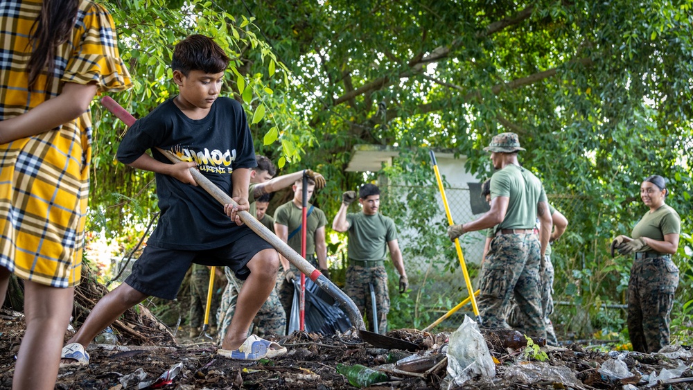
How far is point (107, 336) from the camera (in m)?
3.82
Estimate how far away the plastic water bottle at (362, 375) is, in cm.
272.5
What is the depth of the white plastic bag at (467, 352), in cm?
275.4
